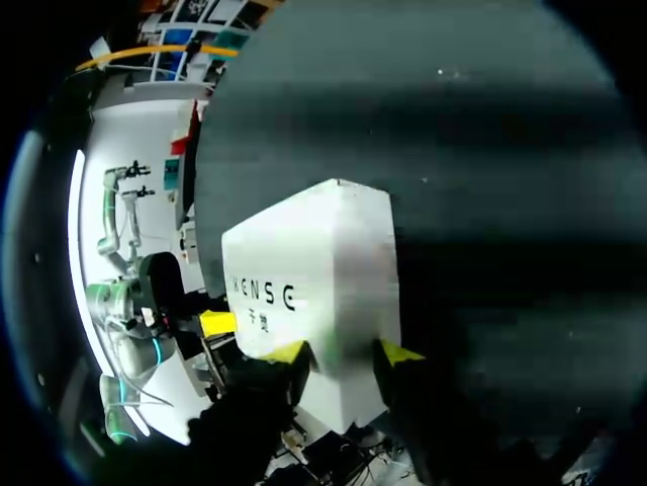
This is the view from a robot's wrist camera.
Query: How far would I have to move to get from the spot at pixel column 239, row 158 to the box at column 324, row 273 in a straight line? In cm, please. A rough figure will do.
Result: 28
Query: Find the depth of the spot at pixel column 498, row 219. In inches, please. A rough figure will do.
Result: 3
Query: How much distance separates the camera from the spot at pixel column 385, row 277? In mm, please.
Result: 109
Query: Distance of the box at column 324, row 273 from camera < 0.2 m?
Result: yes
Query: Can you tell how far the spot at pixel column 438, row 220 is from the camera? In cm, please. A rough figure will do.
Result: 10
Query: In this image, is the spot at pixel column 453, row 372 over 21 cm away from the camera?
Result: no
